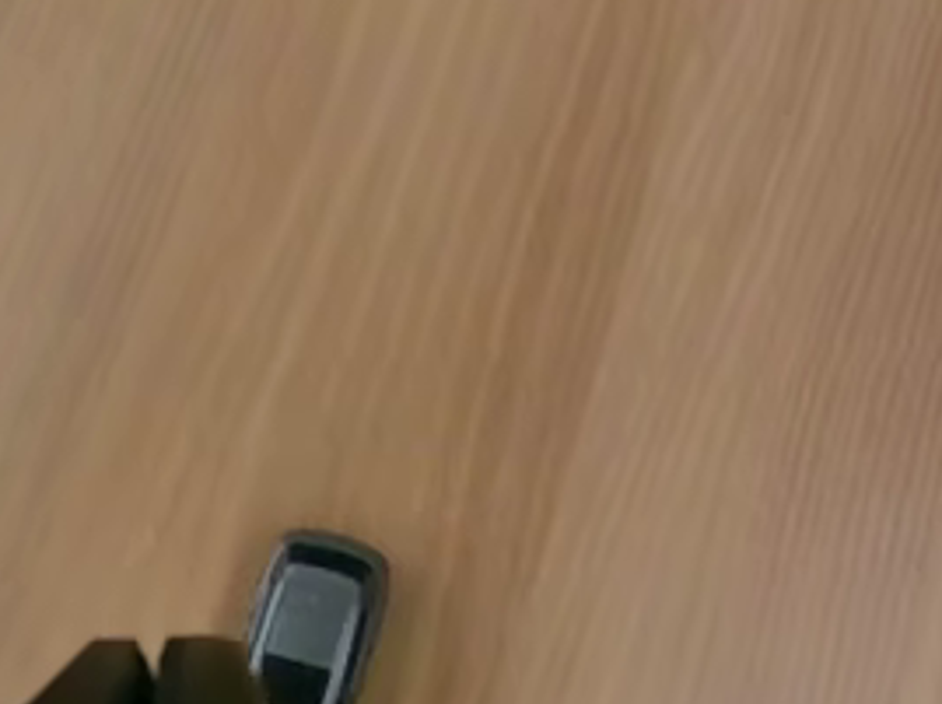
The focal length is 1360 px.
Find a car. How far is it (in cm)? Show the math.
Pixel: (313, 632)
Opposite edges: (250, 637), (360, 671)
Apparent span = sqrt((360 - 250)^2 + (671 - 637)^2) = 115 px
Real span ≈ 2.3 cm
Depth = focal length * real span / apparent span = 1360 * 2.3 / 115 = 27.2 cm
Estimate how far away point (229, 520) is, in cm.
29.7
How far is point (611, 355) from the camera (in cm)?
30.7
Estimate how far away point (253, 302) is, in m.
0.306
